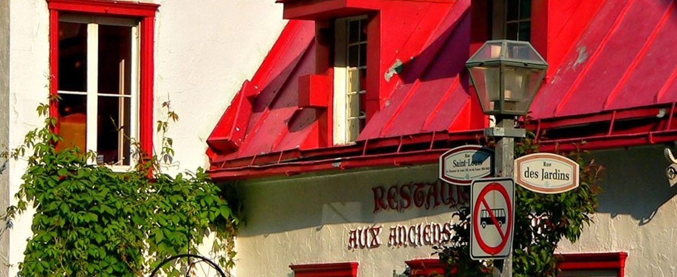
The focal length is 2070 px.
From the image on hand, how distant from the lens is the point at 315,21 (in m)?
22.3

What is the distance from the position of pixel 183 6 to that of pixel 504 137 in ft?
32.5

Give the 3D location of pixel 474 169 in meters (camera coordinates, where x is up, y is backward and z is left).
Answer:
(-0.22, -14.51, -0.95)

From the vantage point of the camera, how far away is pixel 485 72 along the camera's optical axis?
14.3m

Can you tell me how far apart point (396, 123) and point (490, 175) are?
6.26m

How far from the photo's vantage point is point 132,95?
2322cm

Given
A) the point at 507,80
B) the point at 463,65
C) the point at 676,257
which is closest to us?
the point at 507,80

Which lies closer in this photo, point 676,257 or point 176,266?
point 676,257

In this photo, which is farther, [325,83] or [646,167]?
[325,83]

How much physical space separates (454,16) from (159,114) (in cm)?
385

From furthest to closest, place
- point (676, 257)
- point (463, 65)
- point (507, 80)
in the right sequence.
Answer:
point (463, 65)
point (676, 257)
point (507, 80)

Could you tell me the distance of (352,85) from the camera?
872 inches

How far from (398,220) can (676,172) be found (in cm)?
429

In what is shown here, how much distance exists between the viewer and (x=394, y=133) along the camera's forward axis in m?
20.5

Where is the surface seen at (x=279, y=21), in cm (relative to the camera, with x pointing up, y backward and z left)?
(137, -2423, 69)

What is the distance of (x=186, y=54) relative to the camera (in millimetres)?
23497

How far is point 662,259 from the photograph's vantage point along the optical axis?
17384 millimetres

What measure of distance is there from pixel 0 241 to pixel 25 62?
1.94 metres

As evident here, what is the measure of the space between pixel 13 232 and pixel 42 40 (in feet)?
6.89

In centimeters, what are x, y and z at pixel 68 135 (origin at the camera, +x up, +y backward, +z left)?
(3, -2285, 297)

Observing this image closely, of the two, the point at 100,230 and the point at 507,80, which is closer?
the point at 507,80

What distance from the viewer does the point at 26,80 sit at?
878 inches

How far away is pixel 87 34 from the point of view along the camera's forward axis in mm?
22927
